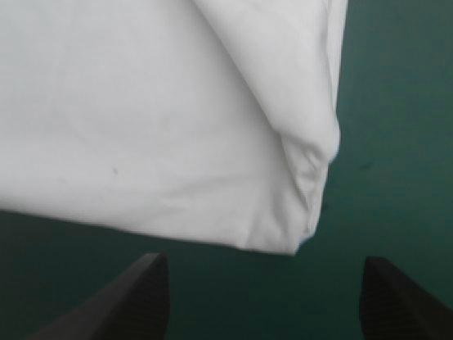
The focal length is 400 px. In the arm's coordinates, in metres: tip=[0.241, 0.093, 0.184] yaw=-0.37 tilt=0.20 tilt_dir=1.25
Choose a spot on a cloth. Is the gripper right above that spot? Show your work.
Cloth: pixel (177, 119)
Going straight down, the gripper lands at: (265, 204)
Offset right in the image ≈ -0.048 m
Offset up in the image ≈ 0.046 m
Image right, in the arm's axes = (cos(yaw), sin(yaw)) = (cos(-0.37), sin(-0.37)) = (0.932, -0.362)
Image up, in the arm's axes = (-sin(yaw), cos(yaw)) = (0.362, 0.932)
Move = offset right * image right + offset up * image up = -0.048 * (0.932, -0.362) + 0.046 * (0.362, 0.932) = (-0.028, 0.060) m
New position = tip + move = (0.241, 0.093) + (-0.028, 0.060) = (0.213, 0.153) m
Distance to move = sqrt((-0.028)^2 + 0.060^2) = 0.066 m
Lined up (within 0.02 m)? 0.066 >= 0.02, so no
